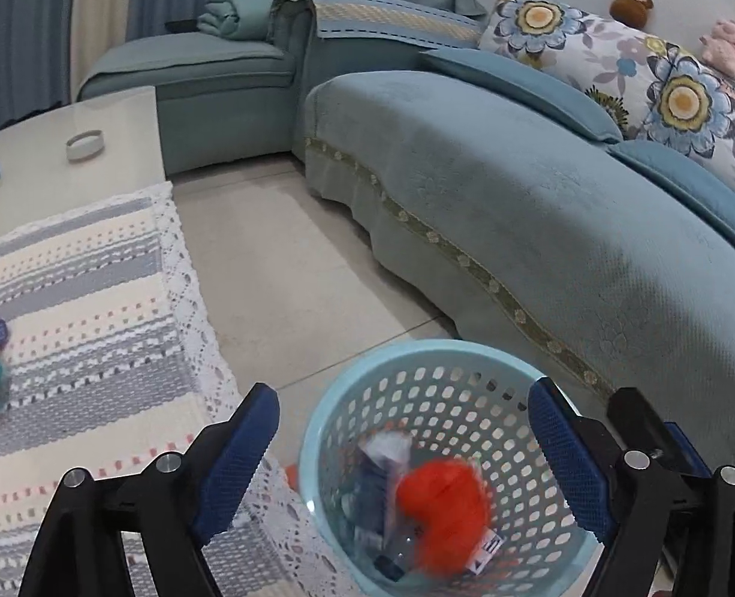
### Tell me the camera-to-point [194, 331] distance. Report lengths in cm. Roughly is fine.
24 cm.

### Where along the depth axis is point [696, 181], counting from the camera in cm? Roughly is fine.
54 cm.

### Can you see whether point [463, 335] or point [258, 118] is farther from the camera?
Point [258, 118].

